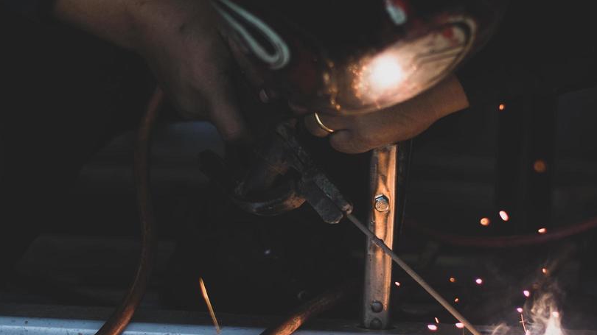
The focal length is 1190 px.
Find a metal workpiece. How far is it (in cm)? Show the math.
Location: (383, 233)
Endpoints: (374, 328), (385, 146)
Size in the image = √((385 - 374)² + (328 - 146)²) = 182 px
Actual size ≈ 16.0 cm
Distance from the camera = focal length · actual size / size in the image = 1190 · 16.0 / 182 = 104.6 cm
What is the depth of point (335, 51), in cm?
84.2
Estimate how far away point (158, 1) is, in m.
1.054
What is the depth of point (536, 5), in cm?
107.3
